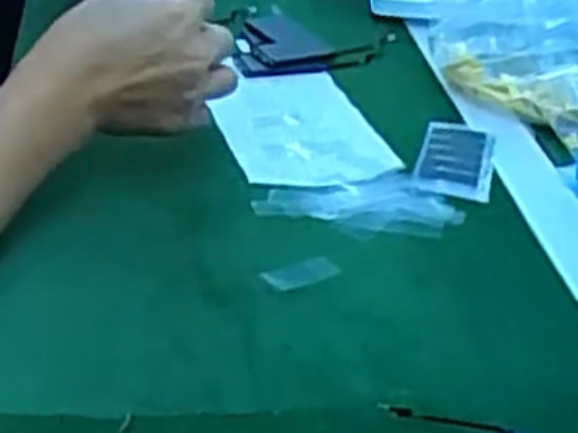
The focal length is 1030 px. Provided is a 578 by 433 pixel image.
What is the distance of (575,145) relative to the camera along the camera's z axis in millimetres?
660

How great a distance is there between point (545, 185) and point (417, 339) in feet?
0.64

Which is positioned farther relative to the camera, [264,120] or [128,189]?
[264,120]

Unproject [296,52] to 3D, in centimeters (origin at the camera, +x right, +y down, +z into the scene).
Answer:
(0.5, -12.0, 75.8)

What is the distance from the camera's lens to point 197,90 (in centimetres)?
54.5

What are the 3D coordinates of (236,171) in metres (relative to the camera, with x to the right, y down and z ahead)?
(-0.031, -0.026, 0.604)

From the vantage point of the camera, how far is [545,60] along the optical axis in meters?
0.70

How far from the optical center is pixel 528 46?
0.70m

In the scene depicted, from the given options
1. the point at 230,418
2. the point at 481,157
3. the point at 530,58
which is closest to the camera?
the point at 230,418

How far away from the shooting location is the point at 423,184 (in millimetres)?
608

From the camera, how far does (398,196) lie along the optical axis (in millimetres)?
593

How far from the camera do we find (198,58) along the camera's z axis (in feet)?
1.74

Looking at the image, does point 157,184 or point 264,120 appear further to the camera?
point 264,120

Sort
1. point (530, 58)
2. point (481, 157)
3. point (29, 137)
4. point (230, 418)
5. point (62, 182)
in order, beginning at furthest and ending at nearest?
point (530, 58) → point (481, 157) → point (62, 182) → point (29, 137) → point (230, 418)

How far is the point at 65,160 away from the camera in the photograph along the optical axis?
1.736 feet

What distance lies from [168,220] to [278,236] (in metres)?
0.06

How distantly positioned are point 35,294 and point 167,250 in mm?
74

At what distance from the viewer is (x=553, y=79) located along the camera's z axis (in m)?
0.67

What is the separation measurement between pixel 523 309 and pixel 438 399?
0.10 metres

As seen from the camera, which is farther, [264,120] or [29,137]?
[264,120]

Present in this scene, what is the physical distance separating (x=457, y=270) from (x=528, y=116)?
19.2 cm

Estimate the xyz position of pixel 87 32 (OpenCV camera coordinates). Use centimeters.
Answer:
(-10.2, -9.3, 52.2)

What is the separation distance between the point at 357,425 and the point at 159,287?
0.415ft
